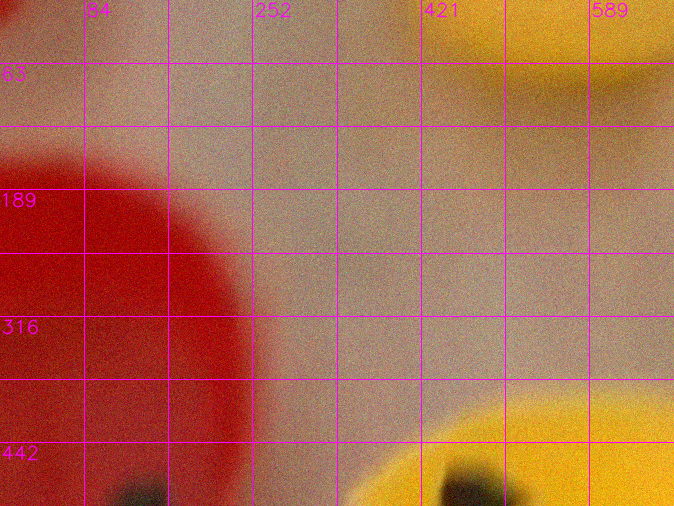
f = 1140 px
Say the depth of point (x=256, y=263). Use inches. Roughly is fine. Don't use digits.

Twelve inches

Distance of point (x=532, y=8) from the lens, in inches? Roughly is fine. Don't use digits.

Eleven inches

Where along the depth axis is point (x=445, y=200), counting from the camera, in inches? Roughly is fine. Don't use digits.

Twelve inches

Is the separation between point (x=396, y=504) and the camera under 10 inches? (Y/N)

Y

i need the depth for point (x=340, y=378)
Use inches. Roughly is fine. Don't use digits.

Eleven inches

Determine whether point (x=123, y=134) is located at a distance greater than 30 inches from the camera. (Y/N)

N

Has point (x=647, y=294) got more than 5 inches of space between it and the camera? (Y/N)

Y

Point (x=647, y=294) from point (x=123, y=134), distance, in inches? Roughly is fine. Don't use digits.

Six inches

